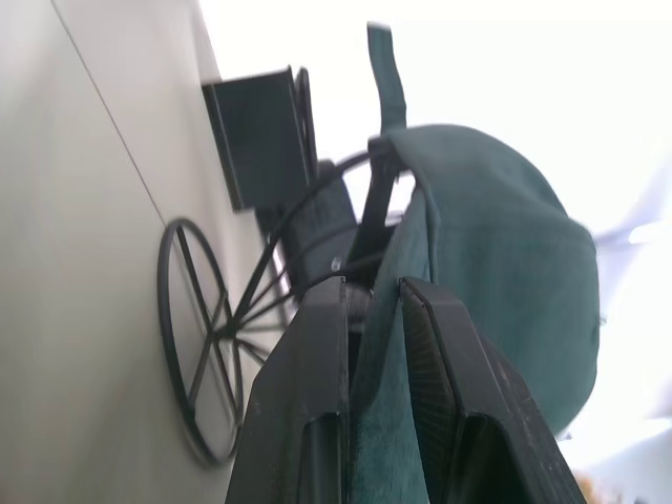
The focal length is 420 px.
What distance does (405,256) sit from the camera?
4.10 inches

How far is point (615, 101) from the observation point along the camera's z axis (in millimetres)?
771

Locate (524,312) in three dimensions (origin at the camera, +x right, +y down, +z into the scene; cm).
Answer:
(6.1, 1.8, 13.3)

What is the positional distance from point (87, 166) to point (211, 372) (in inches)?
5.08

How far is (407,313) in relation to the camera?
0.086m

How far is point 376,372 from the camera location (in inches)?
3.58

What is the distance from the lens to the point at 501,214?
0.127 meters

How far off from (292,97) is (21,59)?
30.2 centimetres

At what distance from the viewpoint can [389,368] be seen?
9.2 centimetres

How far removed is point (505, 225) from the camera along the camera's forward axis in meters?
0.127

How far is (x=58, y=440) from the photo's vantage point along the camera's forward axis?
8.5cm

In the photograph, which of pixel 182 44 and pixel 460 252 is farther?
pixel 182 44

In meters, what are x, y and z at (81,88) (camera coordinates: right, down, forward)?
(-0.080, -0.053, 0.130)

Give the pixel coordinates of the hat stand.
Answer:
(227, 315)

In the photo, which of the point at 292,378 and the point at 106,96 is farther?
the point at 106,96

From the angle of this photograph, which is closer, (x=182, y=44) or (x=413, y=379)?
(x=413, y=379)

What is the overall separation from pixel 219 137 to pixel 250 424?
1.182 feet
